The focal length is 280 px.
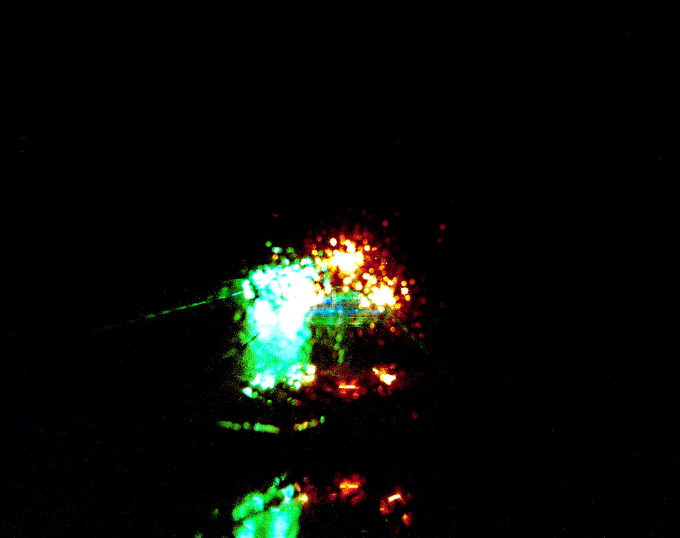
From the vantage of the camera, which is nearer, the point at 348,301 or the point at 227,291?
the point at 348,301

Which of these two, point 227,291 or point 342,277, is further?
point 227,291

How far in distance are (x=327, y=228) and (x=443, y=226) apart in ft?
71.8

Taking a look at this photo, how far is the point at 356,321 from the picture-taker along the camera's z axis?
5223 mm

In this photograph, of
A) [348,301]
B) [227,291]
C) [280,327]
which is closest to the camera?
[348,301]

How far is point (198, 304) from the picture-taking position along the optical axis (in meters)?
10.9

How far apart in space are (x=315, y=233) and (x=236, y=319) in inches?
167

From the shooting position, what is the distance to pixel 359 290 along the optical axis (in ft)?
17.7

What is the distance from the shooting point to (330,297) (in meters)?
5.40

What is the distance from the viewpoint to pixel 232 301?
11.7 meters

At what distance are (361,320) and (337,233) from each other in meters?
1.73

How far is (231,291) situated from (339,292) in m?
11.0

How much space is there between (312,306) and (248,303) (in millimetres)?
6392

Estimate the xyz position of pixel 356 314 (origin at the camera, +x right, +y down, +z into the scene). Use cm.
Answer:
(31, 86, 534)

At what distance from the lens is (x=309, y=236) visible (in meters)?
5.53

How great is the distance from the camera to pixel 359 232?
5427 mm

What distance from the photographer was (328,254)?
5439mm

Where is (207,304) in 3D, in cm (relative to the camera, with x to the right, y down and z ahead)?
(-529, 138, 1120)

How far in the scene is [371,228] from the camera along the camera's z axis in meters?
5.32

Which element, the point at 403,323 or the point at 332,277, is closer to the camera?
the point at 332,277

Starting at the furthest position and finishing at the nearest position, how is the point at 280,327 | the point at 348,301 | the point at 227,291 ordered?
the point at 227,291, the point at 280,327, the point at 348,301

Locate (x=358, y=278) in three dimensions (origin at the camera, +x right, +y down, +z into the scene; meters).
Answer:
(0.35, 0.18, 5.37)

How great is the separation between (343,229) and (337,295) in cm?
128
